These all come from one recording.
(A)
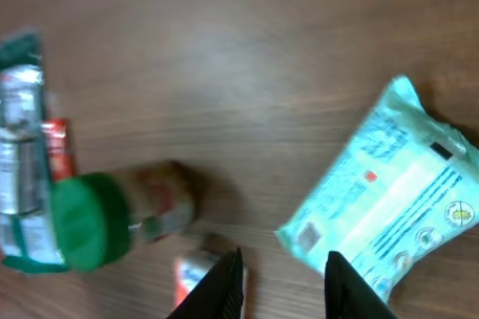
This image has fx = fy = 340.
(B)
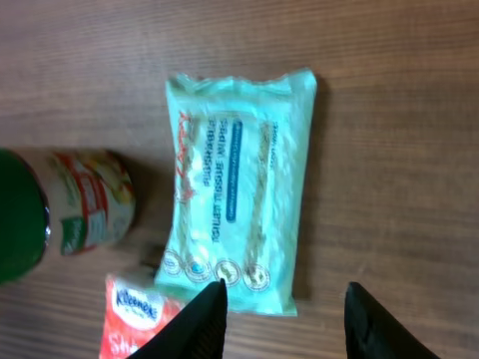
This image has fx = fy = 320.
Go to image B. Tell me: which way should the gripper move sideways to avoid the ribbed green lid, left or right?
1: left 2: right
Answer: 2
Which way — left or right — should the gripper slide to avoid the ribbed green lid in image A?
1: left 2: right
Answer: 2
